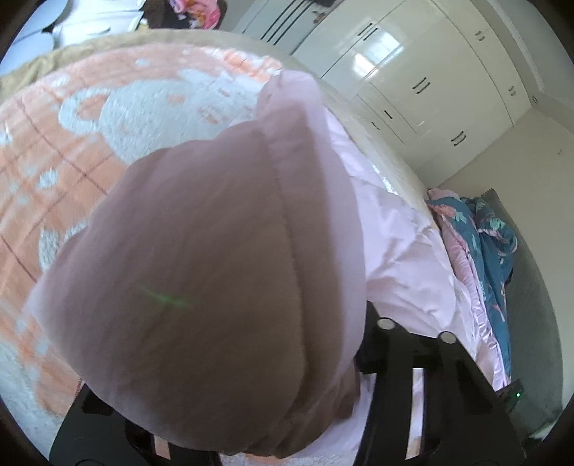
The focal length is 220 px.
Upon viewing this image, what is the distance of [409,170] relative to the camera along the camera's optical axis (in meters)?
1.325

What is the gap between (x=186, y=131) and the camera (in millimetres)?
197

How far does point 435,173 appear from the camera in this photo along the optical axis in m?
2.285

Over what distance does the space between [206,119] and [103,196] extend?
0.519ft

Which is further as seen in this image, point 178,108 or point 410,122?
point 410,122

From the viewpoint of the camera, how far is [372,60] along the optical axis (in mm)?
1643

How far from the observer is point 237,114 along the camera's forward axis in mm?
274

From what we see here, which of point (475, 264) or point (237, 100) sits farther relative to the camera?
point (475, 264)

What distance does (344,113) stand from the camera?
0.844m

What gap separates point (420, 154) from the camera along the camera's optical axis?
7.194 feet

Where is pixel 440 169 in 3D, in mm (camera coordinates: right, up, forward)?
(1928, 755, 2226)

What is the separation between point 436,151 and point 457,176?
1.594 ft

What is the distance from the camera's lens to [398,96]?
6.008 ft

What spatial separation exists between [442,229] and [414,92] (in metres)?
1.732

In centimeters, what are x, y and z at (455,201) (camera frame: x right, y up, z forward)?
(104.2, 17.1, 106.6)

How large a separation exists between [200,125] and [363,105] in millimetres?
2359

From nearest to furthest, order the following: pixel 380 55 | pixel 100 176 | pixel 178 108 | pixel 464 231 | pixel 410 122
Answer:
pixel 100 176
pixel 178 108
pixel 464 231
pixel 380 55
pixel 410 122
